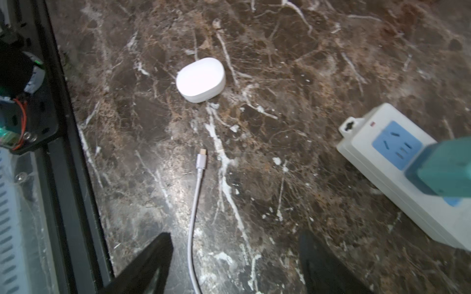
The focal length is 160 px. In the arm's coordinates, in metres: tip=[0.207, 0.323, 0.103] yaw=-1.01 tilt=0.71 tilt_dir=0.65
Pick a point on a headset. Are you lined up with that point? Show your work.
Headset: pixel (200, 79)
Where the gripper would land if it went straight down: (242, 216)
Gap right in the picture ≈ -0.048 m
Gap up in the picture ≈ 0.145 m
Picture right, in the arm's axes = (cos(yaw), sin(yaw)) = (cos(-1.01), sin(-1.01)) = (0.532, -0.847)
Picture up, in the arm's axes = (-sin(yaw), cos(yaw)) = (0.847, 0.532)
Move = gap right × picture right + gap up × picture up = -0.048 × (0.532, -0.847) + 0.145 × (0.847, 0.532) = (0.097, 0.118) m
New position = tip + move = (0.207, 0.323) + (0.097, 0.118) = (0.304, 0.441) m
Length of the move = √(0.097² + 0.118²) = 0.153 m
Lined up (within 0.02 m)? 0.153 ≥ 0.02, so no
